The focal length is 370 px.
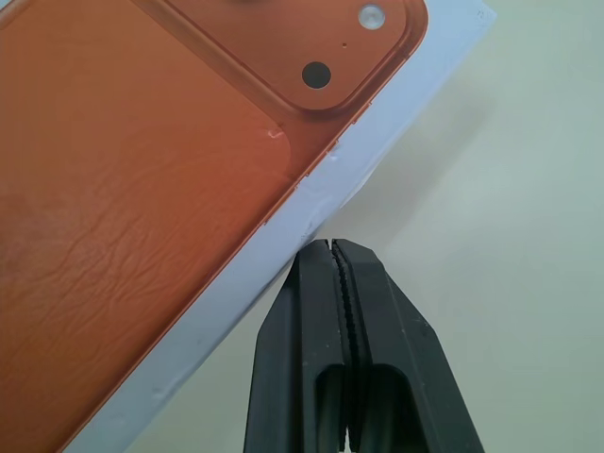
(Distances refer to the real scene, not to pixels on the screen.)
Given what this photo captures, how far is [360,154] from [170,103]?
0.156ft

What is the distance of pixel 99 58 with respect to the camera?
0.091 meters

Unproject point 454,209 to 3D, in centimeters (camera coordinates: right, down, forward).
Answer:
(5.6, -0.6, 13.1)

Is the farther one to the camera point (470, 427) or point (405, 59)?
point (405, 59)

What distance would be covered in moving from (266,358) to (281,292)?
19 millimetres

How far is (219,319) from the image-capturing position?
0.269 ft

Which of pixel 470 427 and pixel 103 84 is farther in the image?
pixel 103 84

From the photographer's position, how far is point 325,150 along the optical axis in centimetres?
8.7

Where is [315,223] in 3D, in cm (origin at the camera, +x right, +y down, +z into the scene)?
(0.4, -0.1, 8.6)

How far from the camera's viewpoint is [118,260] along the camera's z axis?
8.5 cm

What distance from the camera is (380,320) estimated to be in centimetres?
6.5

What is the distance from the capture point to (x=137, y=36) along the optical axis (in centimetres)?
9.2

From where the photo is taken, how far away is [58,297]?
83 millimetres

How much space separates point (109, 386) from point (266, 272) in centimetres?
4.2

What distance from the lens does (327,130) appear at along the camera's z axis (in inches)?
3.50

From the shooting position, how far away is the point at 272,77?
9.1 cm

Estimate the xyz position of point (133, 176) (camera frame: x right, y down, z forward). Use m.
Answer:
(-0.039, -0.012, 0.088)

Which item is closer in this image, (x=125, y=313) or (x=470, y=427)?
(x=470, y=427)

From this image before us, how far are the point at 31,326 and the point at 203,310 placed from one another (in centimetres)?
3.8

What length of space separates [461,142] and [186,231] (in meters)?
0.102
